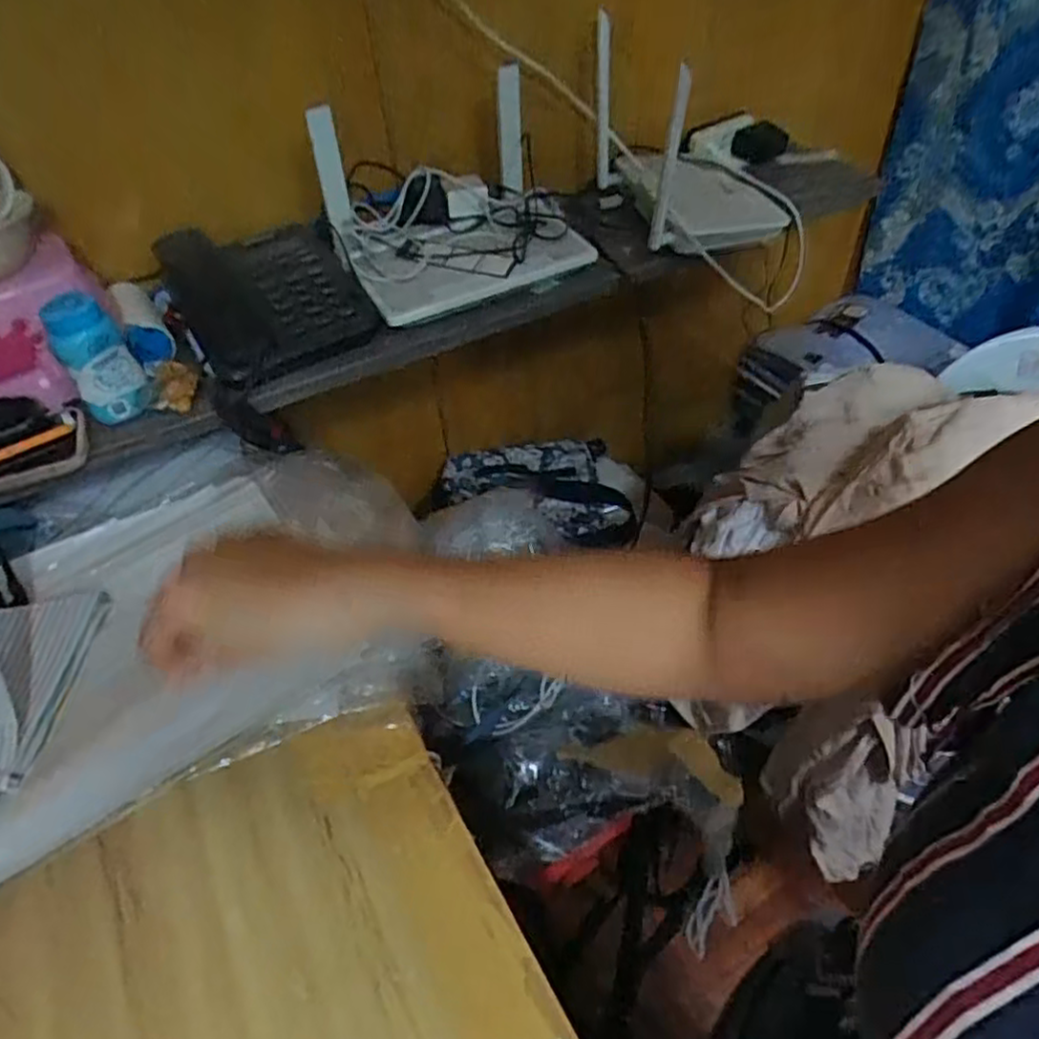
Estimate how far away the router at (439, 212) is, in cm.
68.7
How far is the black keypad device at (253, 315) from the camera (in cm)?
66.5
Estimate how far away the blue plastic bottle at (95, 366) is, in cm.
57.7
